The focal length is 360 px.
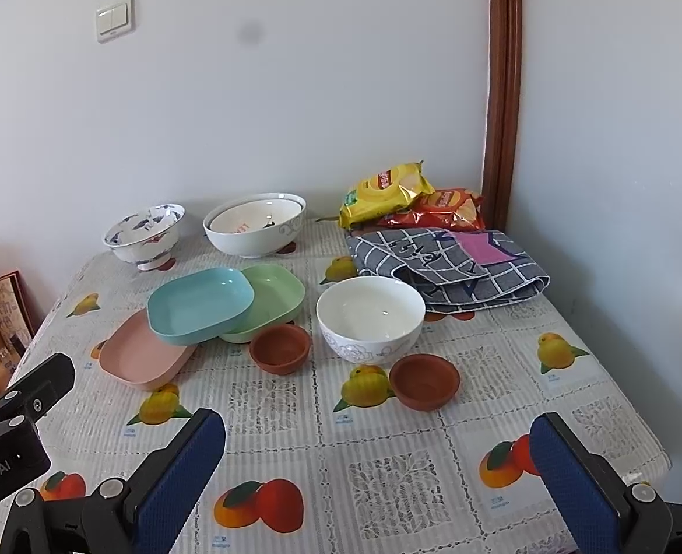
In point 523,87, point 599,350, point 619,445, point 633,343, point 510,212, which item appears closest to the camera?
point 619,445

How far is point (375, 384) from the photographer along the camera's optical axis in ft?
1.25

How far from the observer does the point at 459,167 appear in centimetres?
78.1

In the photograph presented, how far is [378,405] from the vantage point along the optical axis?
1.165ft

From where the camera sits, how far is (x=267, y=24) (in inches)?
22.76

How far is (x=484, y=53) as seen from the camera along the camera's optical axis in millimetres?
642

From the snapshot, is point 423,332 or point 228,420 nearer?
point 228,420

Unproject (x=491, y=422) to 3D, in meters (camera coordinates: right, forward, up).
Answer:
(0.151, 0.320, -0.147)

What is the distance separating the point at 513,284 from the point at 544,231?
0.28m

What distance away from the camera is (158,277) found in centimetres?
61.3

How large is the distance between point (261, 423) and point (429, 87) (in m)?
0.70

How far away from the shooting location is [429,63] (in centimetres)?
65.1

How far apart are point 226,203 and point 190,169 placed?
12.1 centimetres

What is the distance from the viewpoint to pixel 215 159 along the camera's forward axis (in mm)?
706

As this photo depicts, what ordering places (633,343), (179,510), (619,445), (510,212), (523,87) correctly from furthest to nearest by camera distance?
(510,212), (523,87), (633,343), (619,445), (179,510)

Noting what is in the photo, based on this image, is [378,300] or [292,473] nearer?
[292,473]

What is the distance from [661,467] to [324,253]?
60.2 cm

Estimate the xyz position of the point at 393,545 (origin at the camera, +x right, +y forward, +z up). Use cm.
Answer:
(3.7, 22.8, -21.4)

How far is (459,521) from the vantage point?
9.37 inches

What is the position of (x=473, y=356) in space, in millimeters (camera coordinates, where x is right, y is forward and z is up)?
(156, 399, -93)

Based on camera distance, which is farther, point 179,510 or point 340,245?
point 340,245

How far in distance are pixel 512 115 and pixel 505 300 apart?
18.15 inches

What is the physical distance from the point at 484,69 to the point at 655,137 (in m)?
0.44
